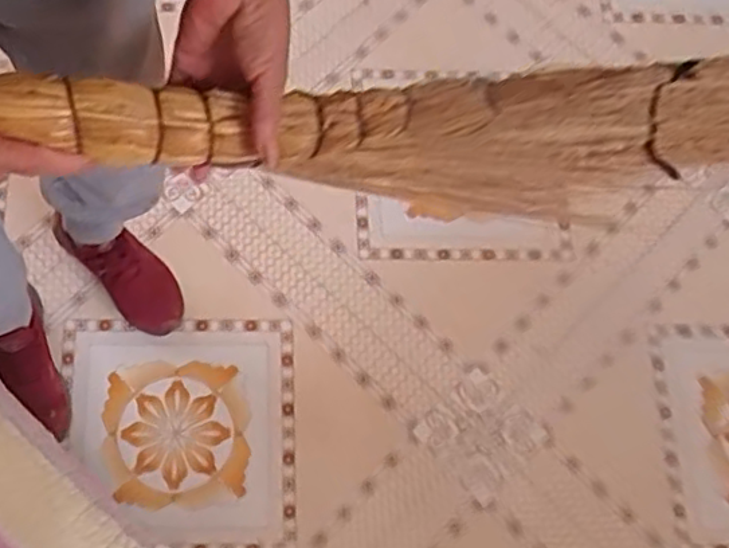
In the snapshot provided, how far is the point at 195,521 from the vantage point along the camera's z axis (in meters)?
0.97

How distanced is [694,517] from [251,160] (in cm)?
88.6

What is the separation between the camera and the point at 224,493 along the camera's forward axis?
0.98 meters

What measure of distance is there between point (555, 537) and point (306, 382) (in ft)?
1.27

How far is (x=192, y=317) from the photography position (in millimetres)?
1063

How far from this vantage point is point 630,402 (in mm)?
1143

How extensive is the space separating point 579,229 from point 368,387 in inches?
15.46

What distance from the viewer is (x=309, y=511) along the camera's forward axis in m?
1.01

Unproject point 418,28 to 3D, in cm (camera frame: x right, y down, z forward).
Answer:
(7.5, -37.6, 125.9)

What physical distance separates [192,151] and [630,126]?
31.0 cm

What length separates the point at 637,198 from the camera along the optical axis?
4.089 feet

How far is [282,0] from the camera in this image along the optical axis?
476 mm

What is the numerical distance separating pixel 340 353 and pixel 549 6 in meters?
0.64

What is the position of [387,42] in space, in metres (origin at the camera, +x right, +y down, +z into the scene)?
(0.028, -0.349, 1.229)

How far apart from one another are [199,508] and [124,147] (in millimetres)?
644

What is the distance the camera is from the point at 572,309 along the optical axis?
1.18m

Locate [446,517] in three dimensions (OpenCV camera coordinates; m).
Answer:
(0.105, 0.325, 1.049)

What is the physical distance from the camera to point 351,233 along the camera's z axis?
1146 mm
